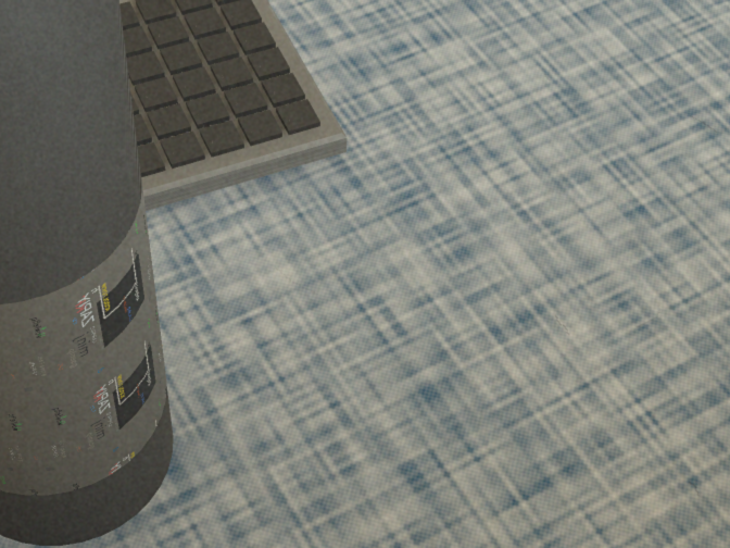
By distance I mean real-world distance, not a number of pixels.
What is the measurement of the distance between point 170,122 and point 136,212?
221 mm

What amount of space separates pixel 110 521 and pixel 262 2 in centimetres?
29.2

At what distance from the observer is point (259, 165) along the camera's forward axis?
2.114 feet

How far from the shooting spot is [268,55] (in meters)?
0.68

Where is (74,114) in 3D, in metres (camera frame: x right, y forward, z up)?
(-0.077, 0.372, 0.042)

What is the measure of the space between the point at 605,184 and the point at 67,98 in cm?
35.1

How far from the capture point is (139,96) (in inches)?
25.94

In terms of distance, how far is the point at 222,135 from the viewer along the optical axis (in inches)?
25.43

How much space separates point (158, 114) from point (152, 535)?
208 mm

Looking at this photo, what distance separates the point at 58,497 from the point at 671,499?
239mm

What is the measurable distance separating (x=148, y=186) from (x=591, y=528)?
24.5 centimetres

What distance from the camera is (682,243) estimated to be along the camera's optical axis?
2.102ft

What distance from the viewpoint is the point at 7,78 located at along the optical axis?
352mm

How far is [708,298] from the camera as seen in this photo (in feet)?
2.04

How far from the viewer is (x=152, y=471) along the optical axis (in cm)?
53.7

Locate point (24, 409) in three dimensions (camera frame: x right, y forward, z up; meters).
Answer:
(-0.111, 0.458, -0.044)

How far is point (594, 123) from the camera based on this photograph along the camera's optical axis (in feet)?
2.25

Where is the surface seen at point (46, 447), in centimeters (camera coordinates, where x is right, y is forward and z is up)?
(-10.9, 47.9, -5.9)
